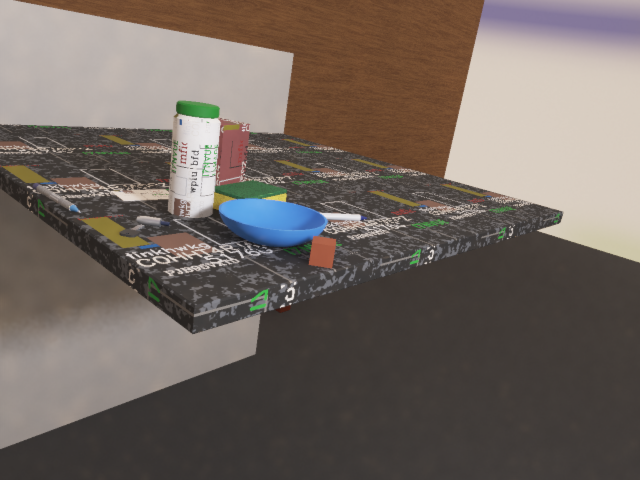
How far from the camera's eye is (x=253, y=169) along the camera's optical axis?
1100 mm

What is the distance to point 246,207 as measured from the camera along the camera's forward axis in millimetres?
714

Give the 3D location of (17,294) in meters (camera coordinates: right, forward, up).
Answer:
(-0.766, 1.303, -0.138)

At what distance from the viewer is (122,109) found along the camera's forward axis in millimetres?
1347

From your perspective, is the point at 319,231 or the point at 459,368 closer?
the point at 319,231

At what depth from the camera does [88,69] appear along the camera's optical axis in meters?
1.255

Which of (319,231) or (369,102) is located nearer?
(319,231)

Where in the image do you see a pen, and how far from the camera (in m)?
(55, 198), 0.679 m

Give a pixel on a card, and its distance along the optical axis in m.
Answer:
[142,194], 0.783 m

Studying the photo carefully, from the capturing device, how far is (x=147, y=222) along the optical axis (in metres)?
0.648

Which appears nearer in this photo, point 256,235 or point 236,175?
point 256,235

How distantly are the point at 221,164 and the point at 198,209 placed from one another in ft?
0.406

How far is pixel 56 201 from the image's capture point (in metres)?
0.678

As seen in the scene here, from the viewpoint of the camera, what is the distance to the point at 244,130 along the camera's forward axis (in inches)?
32.61

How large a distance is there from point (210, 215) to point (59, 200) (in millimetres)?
194

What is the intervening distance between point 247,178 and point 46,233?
638mm

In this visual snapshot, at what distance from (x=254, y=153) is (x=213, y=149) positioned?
62.4 cm

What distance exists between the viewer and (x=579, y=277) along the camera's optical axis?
366.7 cm

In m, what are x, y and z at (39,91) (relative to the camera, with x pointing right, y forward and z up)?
(-0.650, 1.192, 0.344)
